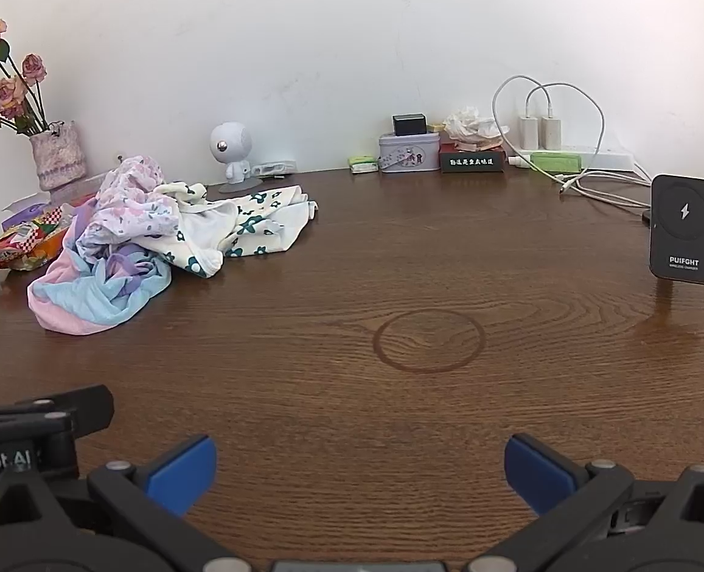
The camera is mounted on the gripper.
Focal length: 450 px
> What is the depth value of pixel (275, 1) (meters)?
Roughly 0.743 meters from the viewpoint.
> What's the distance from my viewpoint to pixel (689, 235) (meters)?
0.290 meters.
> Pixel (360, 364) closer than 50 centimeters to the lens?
yep
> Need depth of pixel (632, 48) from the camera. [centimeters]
It's 62.4 centimeters away.
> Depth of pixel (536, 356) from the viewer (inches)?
Close to 10.8 inches.
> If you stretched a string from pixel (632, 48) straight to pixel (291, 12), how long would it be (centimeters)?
Estimated: 63.0 centimeters.
